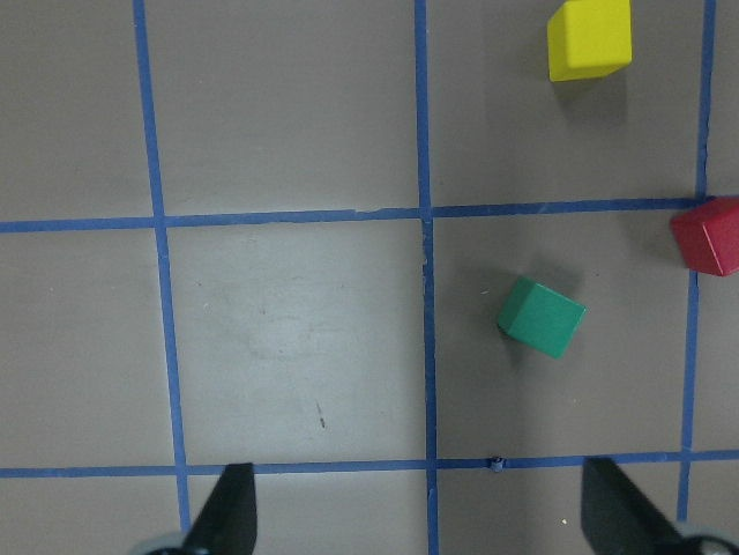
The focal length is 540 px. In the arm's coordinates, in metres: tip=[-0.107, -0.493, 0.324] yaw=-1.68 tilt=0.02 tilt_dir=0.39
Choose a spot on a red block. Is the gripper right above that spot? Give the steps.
Red block: pixel (707, 231)
Spot straight below the gripper: (392, 308)
Offset right in the picture ≈ 0.250 m
Offset up in the picture ≈ 0.065 m
Picture right, in the arm's axes = (cos(yaw), sin(yaw)) = (cos(-1.68), sin(-1.68)) = (-0.109, -0.994)
Picture up, in the arm's axes = (-sin(yaw), cos(yaw)) = (0.994, -0.109)
Move = offset right · picture right + offset up · picture up = 0.250 · (-0.109, -0.994) + 0.065 · (0.994, -0.109) = (0.037, -0.256) m
New position = tip + move = (-0.107, -0.493) + (0.037, -0.256) = (-0.070, -0.749) m
Length of the move = √(0.037² + (-0.256)²) = 0.259 m
Lined up (within 0.02 m)? 0.259 ≥ 0.02, so no
